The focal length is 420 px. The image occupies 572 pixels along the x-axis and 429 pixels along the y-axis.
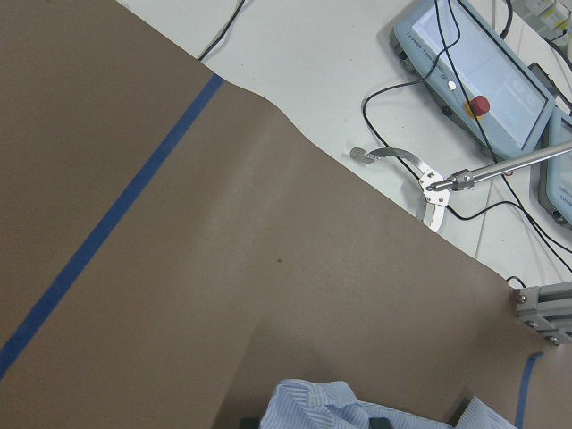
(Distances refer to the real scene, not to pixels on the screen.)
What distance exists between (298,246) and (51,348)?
184 millimetres

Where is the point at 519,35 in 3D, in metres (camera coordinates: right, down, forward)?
(0.471, -0.367, 0.836)

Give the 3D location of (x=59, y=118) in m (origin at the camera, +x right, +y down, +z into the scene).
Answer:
(-0.158, -0.069, 0.289)

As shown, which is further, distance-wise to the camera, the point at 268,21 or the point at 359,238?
the point at 268,21

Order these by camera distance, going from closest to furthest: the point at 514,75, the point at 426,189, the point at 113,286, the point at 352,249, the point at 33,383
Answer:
the point at 33,383
the point at 113,286
the point at 352,249
the point at 426,189
the point at 514,75

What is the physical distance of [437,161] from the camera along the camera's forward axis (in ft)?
2.010

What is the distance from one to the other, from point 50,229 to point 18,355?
0.252 feet

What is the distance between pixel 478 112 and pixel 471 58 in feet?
0.365

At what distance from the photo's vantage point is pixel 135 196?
294mm

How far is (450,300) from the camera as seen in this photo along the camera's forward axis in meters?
0.391

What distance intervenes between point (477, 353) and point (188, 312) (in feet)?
0.891

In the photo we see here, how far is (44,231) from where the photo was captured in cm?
26.3

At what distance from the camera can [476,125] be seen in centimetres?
62.9

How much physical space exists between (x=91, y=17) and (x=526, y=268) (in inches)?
24.92

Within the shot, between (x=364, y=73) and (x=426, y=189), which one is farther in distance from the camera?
(x=364, y=73)

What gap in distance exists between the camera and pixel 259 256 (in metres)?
0.321

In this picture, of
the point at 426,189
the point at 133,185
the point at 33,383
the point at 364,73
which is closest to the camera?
the point at 33,383

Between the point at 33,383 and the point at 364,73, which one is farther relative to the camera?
the point at 364,73

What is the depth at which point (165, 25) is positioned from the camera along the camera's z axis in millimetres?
479

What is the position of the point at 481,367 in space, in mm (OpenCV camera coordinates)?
(179, 139, 382)

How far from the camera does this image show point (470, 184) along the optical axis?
57.5cm

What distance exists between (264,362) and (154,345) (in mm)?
78

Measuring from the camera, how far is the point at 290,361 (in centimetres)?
30.6
